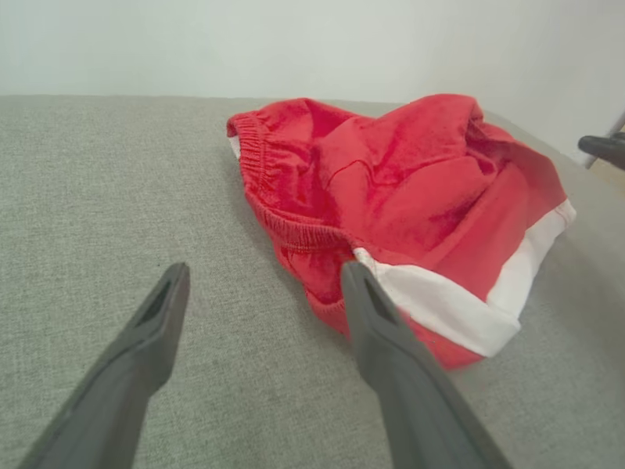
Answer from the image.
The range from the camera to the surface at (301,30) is 60 cm.
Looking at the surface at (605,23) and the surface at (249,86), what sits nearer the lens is the surface at (249,86).
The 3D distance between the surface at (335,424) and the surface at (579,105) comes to 119 cm.
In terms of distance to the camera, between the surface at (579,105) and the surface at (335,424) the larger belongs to the surface at (579,105).
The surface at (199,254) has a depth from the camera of 21 cm.
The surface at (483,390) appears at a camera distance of 22 cm.
